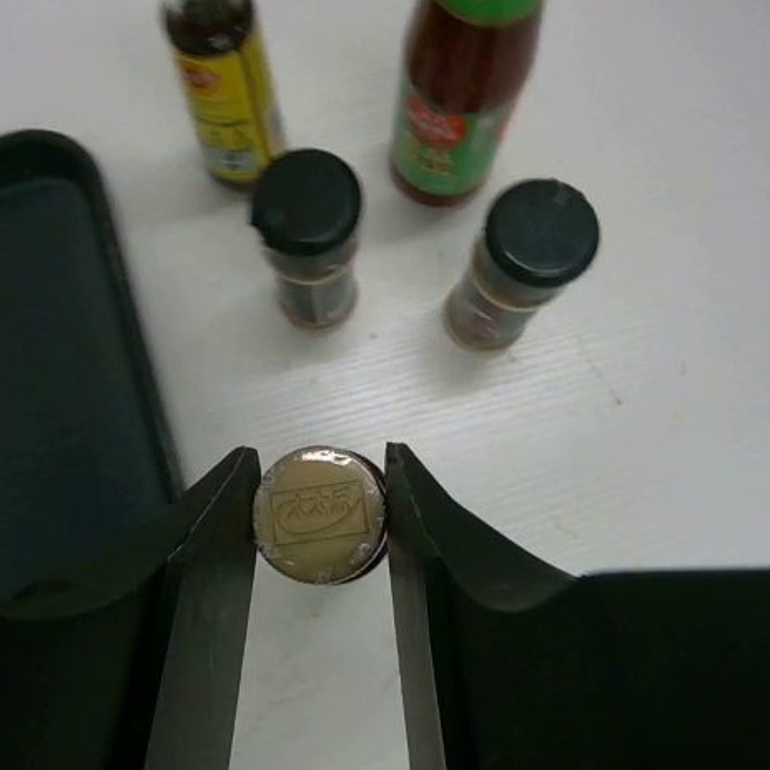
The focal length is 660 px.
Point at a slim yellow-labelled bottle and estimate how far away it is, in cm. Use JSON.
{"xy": [210, 12], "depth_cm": 23.7}
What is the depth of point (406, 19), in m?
0.369
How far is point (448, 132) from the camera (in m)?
0.275
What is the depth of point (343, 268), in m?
0.260
